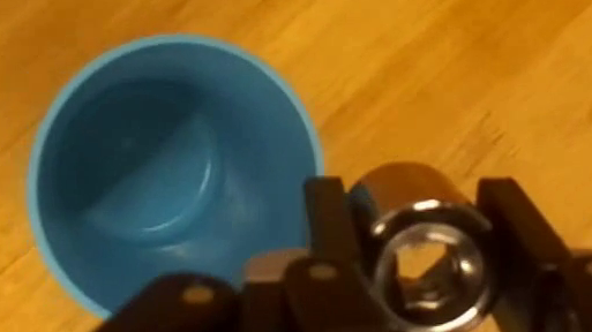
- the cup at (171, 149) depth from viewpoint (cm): 29.4
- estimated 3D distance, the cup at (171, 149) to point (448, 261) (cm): 15.4
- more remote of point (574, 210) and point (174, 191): point (574, 210)
